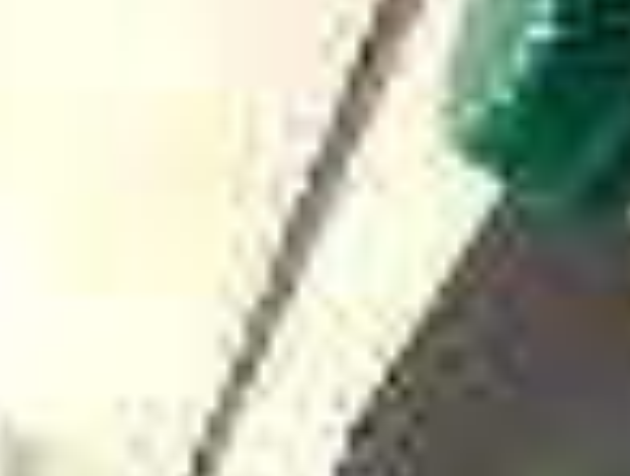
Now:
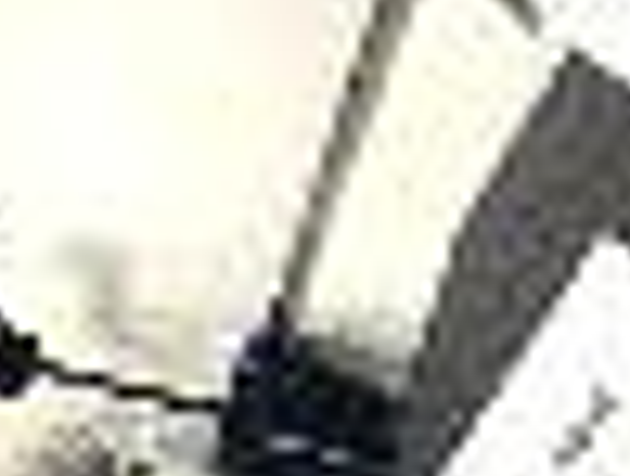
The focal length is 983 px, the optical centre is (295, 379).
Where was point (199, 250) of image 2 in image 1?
[109, 442]
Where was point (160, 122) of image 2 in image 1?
[84, 330]
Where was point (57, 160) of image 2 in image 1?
out of view
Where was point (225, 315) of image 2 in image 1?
out of view
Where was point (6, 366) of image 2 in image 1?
out of view
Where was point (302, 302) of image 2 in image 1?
out of view
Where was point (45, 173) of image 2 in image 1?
out of view
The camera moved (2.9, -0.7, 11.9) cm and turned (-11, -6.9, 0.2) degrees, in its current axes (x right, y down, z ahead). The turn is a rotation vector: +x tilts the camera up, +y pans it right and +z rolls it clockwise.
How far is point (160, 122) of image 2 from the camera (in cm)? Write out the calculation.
Match in image 1: (84, 330)
Lens distortion: small
Without the rotation = (84, 330) rotated by (11, 6.9, -0.2) degrees = (201, 140)
Shift in x = 201 - 160 = 41 px
Pixels from centre = 201 - 295 = -94 px
Depth = (focal length × move right - pixels from centre × move ahead) / shift = (983 × 2.9 - (-94) × 11.9) / 41 = (2850.7 - (-1118.6)) / 41 = 3969.3 / 41 = 96.8 cm
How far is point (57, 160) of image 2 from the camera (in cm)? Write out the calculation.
Match in image 1: out of view, so can't triangulate
Estimated depth ≈ 107.5 cm
